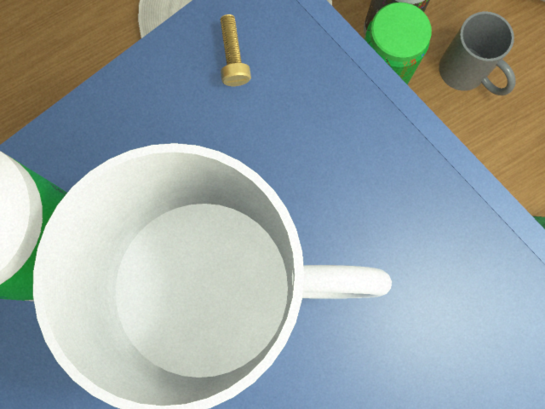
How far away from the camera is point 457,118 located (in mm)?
775

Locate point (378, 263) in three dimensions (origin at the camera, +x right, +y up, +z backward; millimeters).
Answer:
(53, -29, -282)

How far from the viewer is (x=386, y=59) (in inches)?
25.86

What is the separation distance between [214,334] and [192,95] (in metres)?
0.123

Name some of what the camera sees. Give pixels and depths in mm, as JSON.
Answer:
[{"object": "bolt", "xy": [232, 54], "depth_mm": 292}]

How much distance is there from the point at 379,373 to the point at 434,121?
131 millimetres

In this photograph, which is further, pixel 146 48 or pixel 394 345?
pixel 146 48

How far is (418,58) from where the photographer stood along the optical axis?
25.94 inches

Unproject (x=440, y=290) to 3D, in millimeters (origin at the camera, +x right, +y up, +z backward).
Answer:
(83, -42, -279)

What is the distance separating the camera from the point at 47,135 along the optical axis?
295 millimetres

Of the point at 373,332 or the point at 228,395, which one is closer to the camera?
the point at 228,395

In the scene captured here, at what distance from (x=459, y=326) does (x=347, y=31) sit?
0.163 m

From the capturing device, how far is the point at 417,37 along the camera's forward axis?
0.644m

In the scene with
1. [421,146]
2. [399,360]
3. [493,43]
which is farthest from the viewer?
[493,43]

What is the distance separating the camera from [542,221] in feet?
2.368

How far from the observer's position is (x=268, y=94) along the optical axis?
0.982 feet

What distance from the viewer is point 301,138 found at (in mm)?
295

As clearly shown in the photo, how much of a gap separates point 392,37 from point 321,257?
1.430 feet
